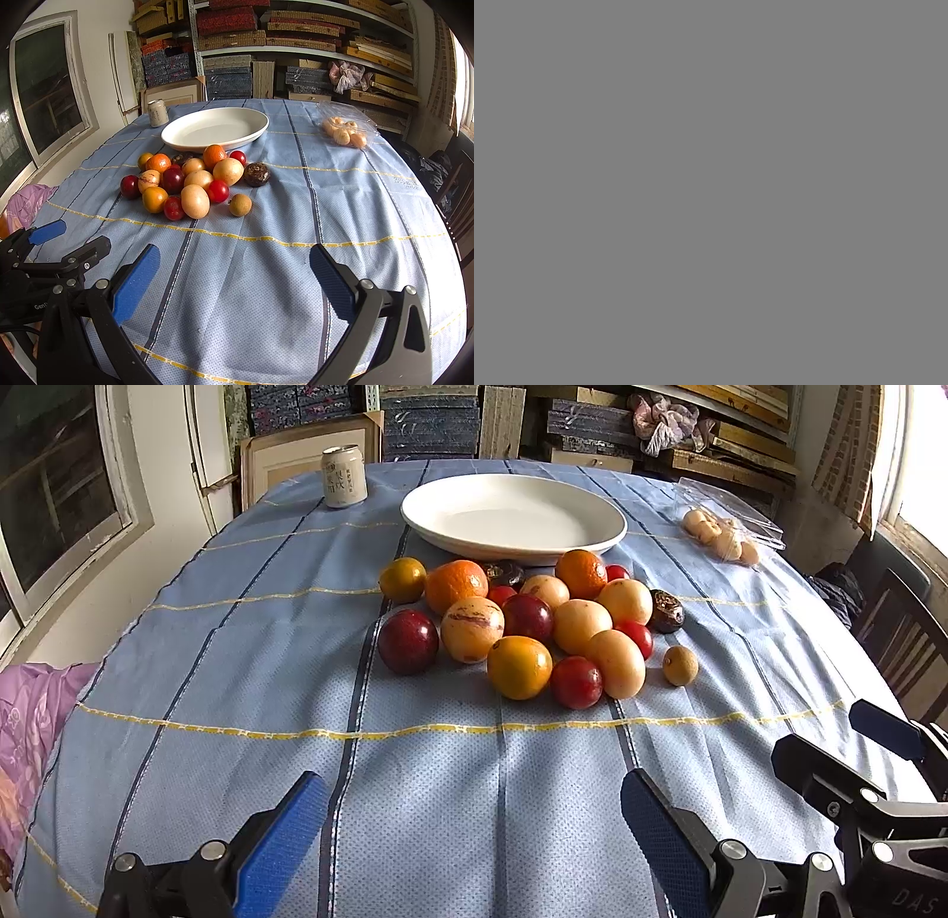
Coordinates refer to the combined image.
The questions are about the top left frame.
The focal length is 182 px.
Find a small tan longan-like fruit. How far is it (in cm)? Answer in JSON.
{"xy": [240, 204], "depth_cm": 22.7}
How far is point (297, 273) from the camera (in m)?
0.170
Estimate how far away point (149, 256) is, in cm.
9.6
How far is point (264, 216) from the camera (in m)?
0.232
